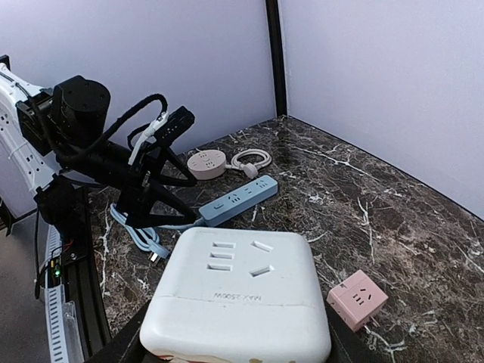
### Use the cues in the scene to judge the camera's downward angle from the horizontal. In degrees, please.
36

